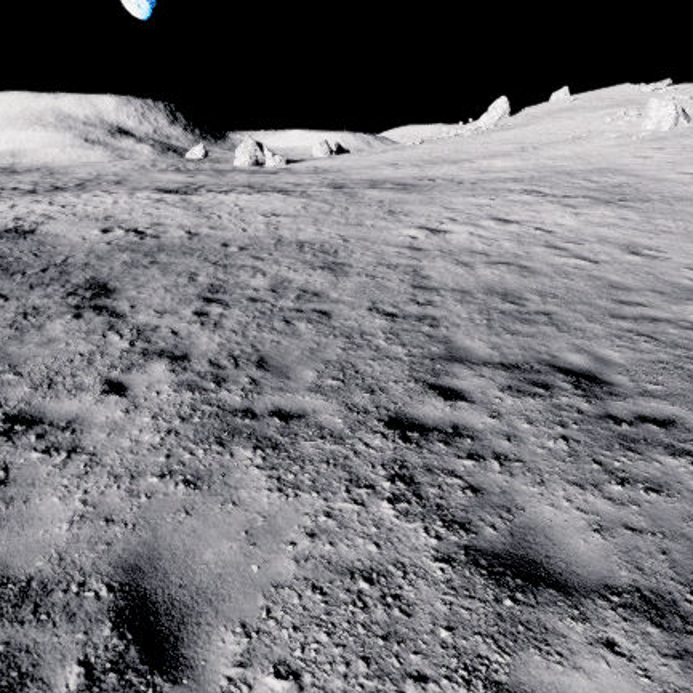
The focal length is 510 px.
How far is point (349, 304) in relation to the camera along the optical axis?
9982 mm

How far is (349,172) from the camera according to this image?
46994 mm

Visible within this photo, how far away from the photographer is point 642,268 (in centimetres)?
1234

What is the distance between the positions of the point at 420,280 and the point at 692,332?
546 cm

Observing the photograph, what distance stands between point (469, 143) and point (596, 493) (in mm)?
54155

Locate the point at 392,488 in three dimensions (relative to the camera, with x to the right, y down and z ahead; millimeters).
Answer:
(416, 1255, 4380)

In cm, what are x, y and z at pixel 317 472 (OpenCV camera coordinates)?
(-25, 117, 463)

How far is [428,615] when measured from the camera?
3.10 m

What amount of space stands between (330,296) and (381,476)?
6.36 meters

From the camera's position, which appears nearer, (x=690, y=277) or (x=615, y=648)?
(x=615, y=648)

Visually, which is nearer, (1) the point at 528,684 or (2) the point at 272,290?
(1) the point at 528,684

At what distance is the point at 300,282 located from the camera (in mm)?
11639

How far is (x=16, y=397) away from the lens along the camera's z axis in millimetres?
6191

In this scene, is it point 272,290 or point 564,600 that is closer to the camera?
point 564,600

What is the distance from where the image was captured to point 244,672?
277 centimetres

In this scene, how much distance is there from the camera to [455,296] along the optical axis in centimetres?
1045

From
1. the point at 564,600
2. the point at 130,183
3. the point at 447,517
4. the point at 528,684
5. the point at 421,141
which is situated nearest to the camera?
the point at 528,684

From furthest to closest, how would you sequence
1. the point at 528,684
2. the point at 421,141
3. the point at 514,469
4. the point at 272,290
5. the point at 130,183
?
the point at 421,141 > the point at 130,183 > the point at 272,290 > the point at 514,469 > the point at 528,684

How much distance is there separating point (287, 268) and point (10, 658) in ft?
35.3

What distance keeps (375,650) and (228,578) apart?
1.15 metres

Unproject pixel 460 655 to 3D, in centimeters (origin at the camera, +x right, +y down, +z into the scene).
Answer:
(67, 181, 282)

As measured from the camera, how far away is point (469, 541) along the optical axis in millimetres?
3730

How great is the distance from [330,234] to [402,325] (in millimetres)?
9325
